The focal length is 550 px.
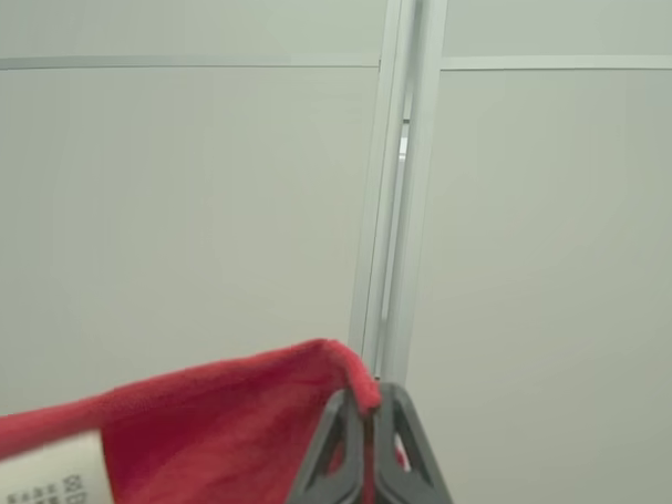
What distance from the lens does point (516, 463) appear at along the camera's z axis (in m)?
0.564

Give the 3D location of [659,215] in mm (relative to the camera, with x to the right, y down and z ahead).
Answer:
(363, -42, 612)

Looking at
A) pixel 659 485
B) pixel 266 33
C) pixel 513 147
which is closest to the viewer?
pixel 659 485

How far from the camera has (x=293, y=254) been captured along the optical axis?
2.228 feet

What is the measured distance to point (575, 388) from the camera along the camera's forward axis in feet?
1.885

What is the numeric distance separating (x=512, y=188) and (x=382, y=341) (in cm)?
23.9

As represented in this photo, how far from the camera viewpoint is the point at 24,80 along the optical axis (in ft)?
2.830

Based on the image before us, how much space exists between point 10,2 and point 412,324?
2.594 ft

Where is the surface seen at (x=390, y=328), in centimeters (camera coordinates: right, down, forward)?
(6.3, 9.1, 64.1)

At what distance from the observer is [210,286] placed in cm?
69.2

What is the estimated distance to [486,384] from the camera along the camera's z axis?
0.600 m

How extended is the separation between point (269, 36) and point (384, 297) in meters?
0.385

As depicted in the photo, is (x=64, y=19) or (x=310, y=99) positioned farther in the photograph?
(x=64, y=19)

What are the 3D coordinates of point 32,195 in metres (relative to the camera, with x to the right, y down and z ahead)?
(-0.420, -0.075, 0.798)

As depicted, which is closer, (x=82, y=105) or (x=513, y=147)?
(x=513, y=147)

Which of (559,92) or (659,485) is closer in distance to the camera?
(659,485)

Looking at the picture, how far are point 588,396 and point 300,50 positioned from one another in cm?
55.6

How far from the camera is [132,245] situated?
0.736 meters

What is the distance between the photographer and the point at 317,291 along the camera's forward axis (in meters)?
0.658

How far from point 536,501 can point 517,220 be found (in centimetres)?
32.1

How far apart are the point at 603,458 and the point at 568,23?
0.521 m

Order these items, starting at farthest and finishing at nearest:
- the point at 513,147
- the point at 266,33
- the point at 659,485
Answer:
the point at 266,33 > the point at 513,147 > the point at 659,485

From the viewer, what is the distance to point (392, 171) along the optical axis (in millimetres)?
691
